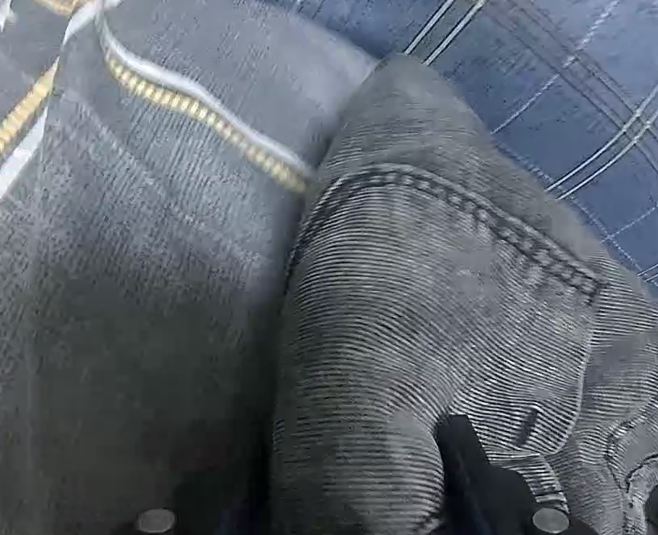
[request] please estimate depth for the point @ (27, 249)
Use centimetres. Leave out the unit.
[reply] 11.1
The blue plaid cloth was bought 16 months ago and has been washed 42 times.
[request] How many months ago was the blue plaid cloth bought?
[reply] The blue plaid cloth was bought 16 months ago.
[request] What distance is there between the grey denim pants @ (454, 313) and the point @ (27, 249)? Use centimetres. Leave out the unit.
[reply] 10.9
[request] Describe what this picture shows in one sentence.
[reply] A close-up of several fabrics, with a dark grey ribbed garment that has a stitched pocket, a grey cloth with white and yellow trim, and a blue plaid cloth behind them, above black gripper fingers at the bottom edge.
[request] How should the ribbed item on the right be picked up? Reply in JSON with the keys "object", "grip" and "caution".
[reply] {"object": "dark grey ribbed garment", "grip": "pinch a thick fold of the fabric firmly and lift slowly", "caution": "avoid catching the neighbouring cloth or pulling on the stitching"}
